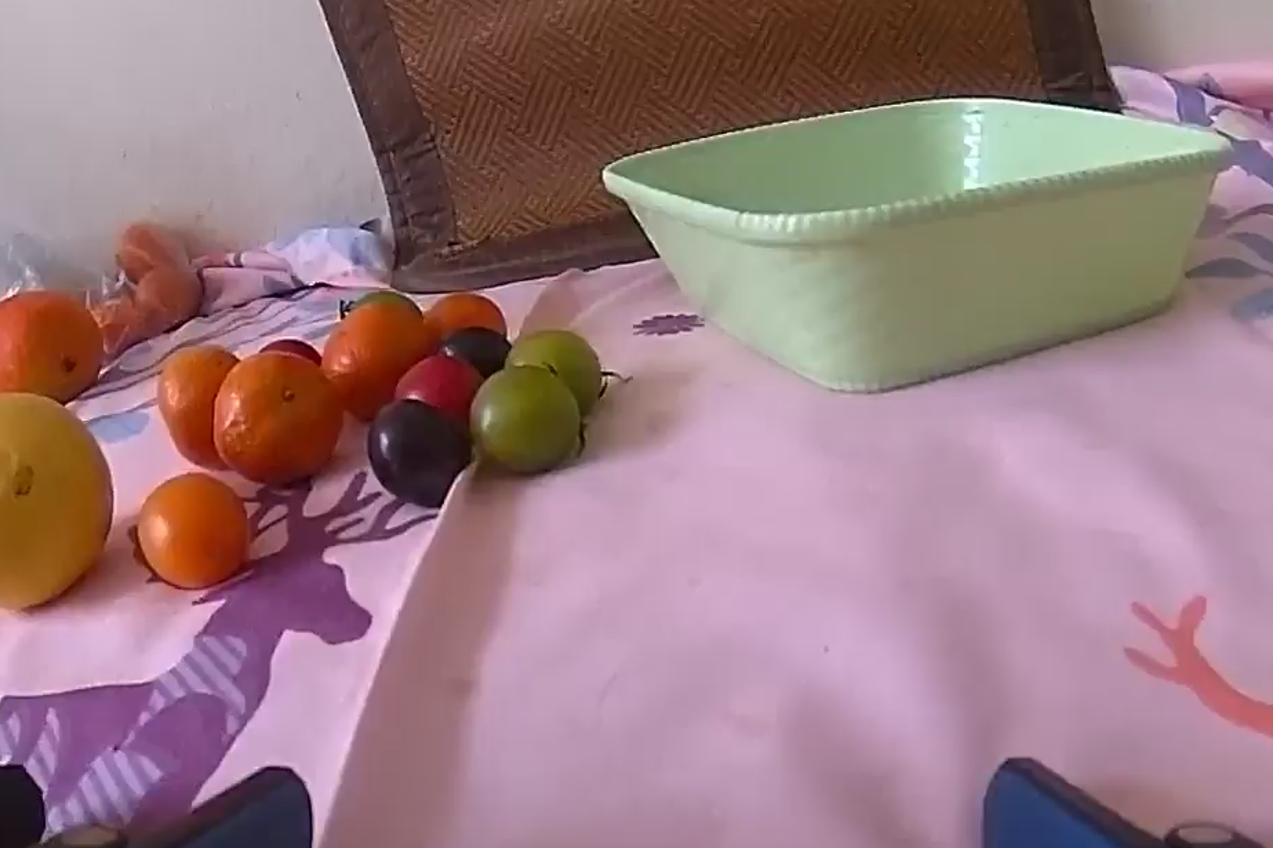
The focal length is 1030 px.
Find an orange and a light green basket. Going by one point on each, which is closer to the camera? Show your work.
Orange: pixel (279, 415), depth ≈ 28.1 cm
Light green basket: pixel (915, 241), depth ≈ 23.6 cm
Comparison: 23.6 < 28.1
Answer: light green basket
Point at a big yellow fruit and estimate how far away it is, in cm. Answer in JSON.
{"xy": [11, 502], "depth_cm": 24.2}
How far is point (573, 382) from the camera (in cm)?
28.2
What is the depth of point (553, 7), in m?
0.475
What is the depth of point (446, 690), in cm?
19.8
